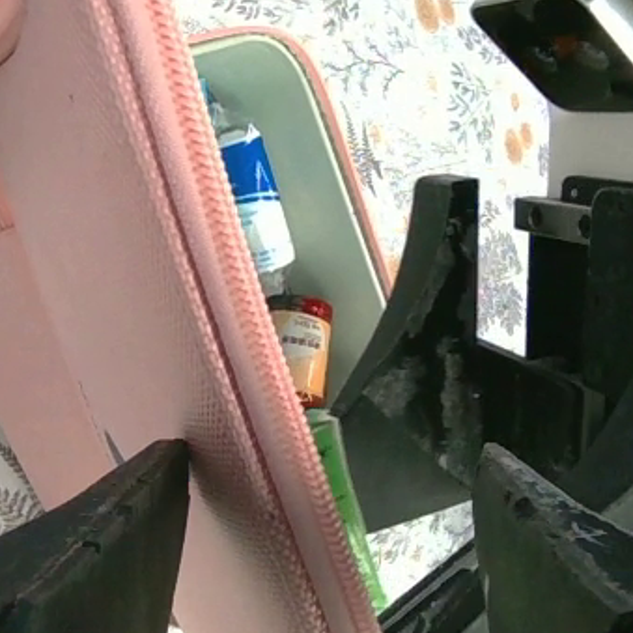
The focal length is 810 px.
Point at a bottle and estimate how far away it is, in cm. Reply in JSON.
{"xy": [258, 202], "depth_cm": 47.6}
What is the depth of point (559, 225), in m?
0.214
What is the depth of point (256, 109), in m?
0.471
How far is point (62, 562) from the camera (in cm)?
8.7
